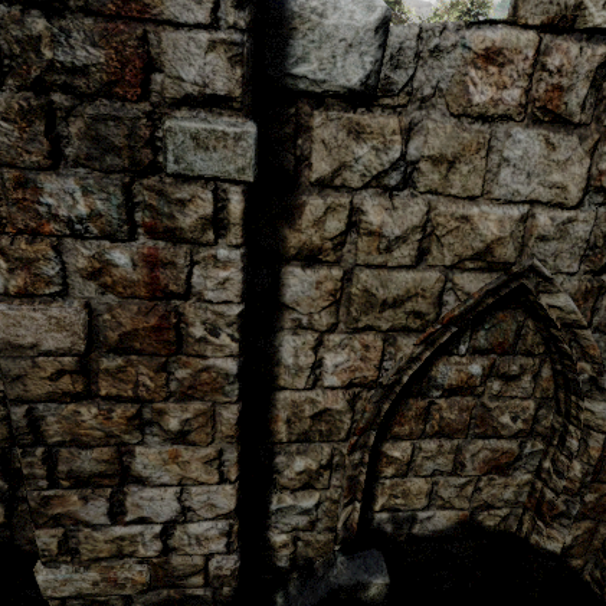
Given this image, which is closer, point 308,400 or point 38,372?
point 38,372

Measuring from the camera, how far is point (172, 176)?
2.20 metres

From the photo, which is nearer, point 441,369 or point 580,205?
point 580,205

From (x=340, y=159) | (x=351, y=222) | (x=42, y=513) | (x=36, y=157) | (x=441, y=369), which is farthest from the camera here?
(x=441, y=369)

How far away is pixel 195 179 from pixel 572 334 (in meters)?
2.83

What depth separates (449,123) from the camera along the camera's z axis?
2.51 metres

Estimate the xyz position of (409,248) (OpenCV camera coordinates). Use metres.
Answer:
(0.68, -0.35, 2.85)

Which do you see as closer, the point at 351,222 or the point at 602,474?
the point at 351,222

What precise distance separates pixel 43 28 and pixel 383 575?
13.8 ft

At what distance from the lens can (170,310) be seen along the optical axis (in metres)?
2.54

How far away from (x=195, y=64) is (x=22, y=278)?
137 cm

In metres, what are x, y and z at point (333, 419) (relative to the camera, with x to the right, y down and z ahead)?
(0.23, 0.84, 3.43)

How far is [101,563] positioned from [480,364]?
121 inches

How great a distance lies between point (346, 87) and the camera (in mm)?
2366

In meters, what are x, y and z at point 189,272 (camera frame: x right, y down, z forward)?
(-0.59, -0.17, 2.45)

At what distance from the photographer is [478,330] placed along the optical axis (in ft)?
11.5

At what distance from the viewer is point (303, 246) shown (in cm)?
280

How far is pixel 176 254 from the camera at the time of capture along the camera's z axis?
2.39 m

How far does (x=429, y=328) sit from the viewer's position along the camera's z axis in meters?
3.13

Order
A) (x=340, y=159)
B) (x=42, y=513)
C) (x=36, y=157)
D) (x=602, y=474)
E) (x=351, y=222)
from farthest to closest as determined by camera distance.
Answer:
(x=602, y=474) > (x=42, y=513) > (x=351, y=222) > (x=340, y=159) > (x=36, y=157)

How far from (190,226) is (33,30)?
1027 mm

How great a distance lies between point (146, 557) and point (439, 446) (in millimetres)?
2394

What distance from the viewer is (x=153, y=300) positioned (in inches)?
98.5
